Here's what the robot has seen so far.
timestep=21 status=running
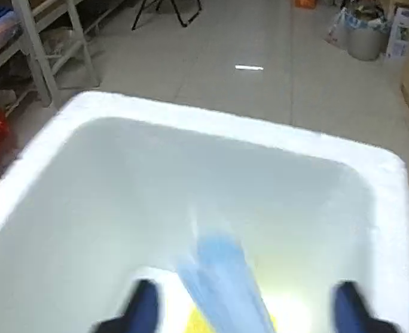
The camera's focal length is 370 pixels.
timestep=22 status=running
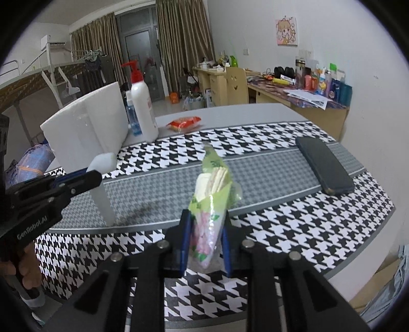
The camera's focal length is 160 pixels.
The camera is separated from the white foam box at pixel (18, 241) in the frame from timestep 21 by 0.5 feet.
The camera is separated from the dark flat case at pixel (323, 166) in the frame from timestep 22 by 0.7 feet.
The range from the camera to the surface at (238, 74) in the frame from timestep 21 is 6.6 feet.
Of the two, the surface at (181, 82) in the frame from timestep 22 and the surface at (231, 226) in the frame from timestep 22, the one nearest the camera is the surface at (231, 226) in the frame from timestep 22.
